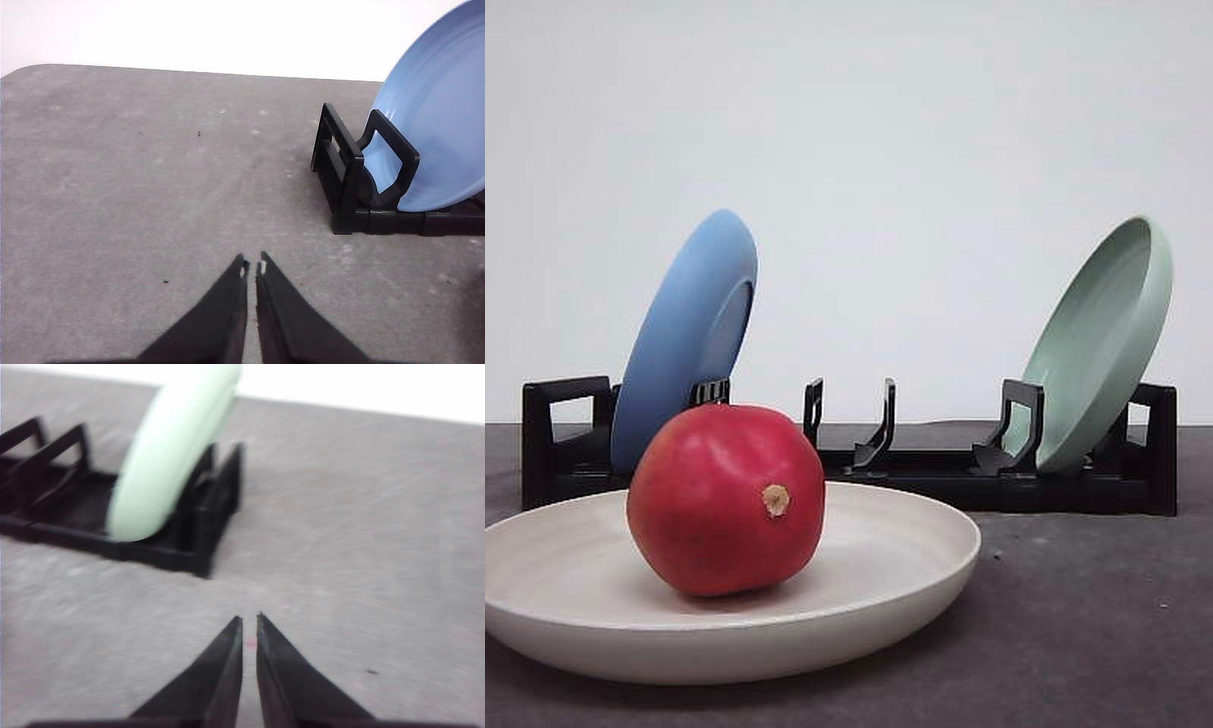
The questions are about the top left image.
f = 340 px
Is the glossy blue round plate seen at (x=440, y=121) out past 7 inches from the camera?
yes
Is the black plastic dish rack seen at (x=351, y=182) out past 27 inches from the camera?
no
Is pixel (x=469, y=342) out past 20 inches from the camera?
no
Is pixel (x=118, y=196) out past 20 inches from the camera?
no
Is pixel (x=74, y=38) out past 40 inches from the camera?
no
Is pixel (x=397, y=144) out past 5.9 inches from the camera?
yes
